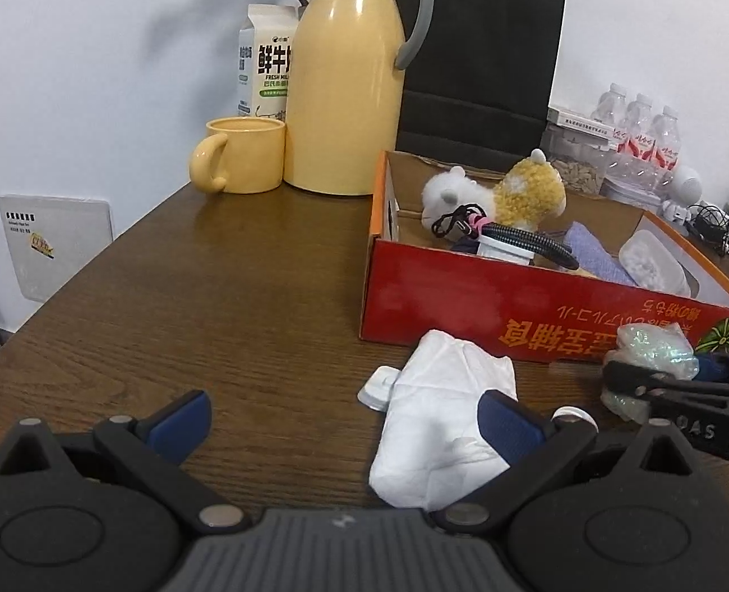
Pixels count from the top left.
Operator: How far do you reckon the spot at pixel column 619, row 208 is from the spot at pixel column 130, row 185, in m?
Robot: 0.874 m.
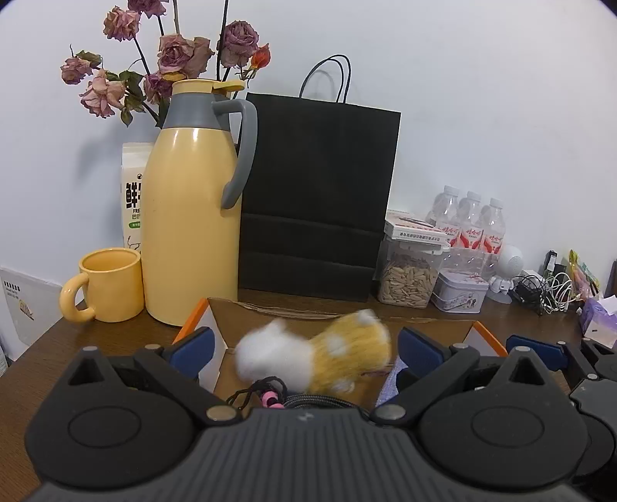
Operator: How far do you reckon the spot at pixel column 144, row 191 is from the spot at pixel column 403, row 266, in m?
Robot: 0.412 m.
